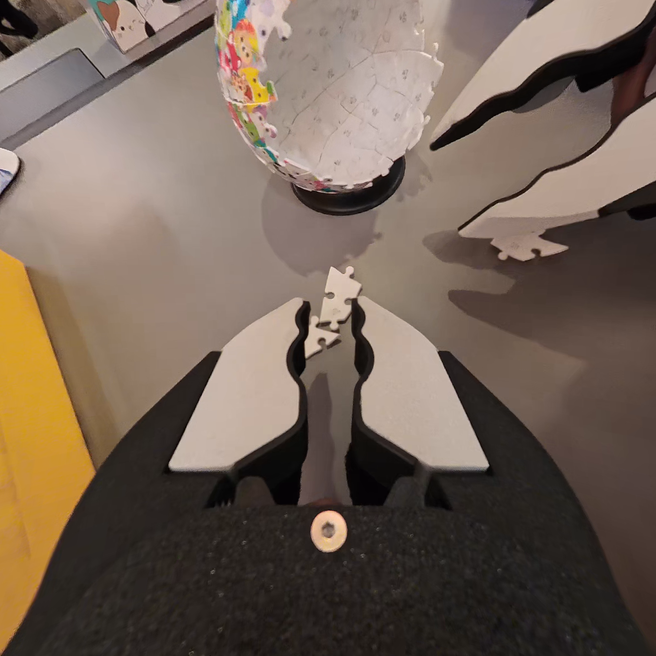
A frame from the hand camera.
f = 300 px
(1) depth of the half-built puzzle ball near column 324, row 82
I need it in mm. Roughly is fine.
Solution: 223
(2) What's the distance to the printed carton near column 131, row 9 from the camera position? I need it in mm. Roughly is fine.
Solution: 321
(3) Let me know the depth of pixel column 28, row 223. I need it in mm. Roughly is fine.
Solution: 271
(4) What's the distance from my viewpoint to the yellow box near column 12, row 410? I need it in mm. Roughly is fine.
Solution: 160
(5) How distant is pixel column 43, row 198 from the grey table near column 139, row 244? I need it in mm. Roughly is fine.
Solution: 128
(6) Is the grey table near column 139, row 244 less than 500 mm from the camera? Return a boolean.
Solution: true
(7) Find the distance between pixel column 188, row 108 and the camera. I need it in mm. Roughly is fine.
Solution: 291
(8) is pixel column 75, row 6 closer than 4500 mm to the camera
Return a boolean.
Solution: true
